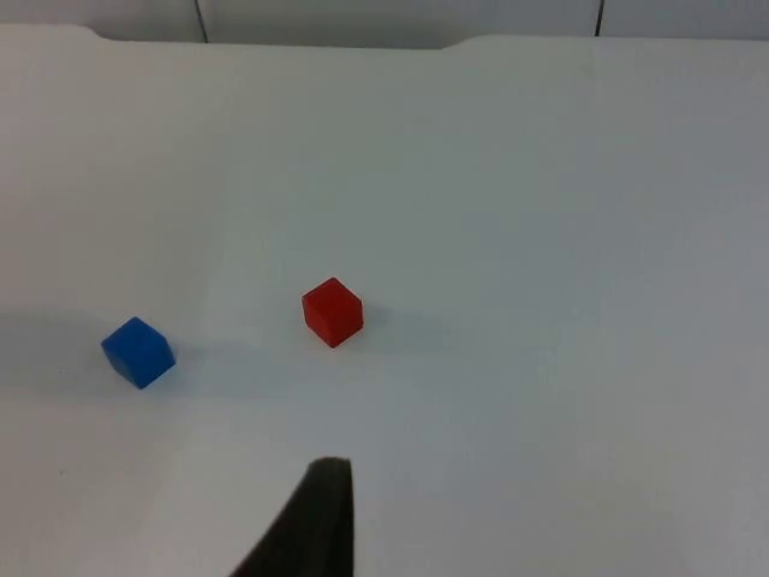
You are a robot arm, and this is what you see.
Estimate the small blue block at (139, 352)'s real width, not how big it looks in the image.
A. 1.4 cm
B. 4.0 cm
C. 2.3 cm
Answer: B
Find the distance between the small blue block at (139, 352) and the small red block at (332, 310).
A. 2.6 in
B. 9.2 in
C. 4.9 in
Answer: C
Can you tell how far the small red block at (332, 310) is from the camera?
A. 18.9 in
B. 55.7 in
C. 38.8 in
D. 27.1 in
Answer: A
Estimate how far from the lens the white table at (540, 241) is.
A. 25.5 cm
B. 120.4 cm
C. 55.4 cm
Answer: C
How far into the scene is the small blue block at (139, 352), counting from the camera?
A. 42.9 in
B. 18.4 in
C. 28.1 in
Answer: B
